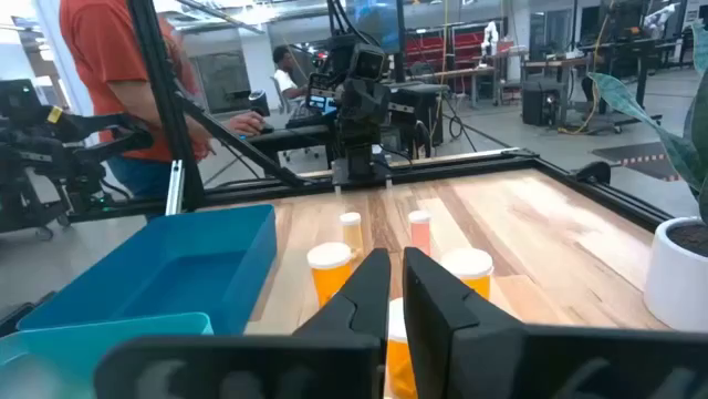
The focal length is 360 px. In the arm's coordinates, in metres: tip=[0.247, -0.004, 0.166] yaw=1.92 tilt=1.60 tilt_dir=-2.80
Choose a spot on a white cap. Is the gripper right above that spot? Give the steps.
White cap: pixel (330, 255)
Spot straight below the gripper: below the picture
Gap right in the picture ≈ -0.049 m
Gap up in the picture ≈ 0.213 m
Picture right, in the arm's axes = (cos(yaw), sin(yaw)) = (cos(1.92), sin(1.92)) = (-0.342, 0.940)
Picture up, in the arm's axes = (-sin(yaw), cos(yaw)) = (-0.940, -0.342)
Move = gap right × picture right + gap up × picture up = -0.049 × (-0.342, 0.940) + 0.213 × (-0.940, -0.342) = (-0.183, -0.119) m
Target = tip + move = (0.247, -0.004) + (-0.183, -0.119) = (0.064, -0.123) m
Length of the move = √((-0.183)² + (-0.119)²) = 0.218 m
Lined up (within 0.02 m)? 0.218 ≥ 0.02, so no
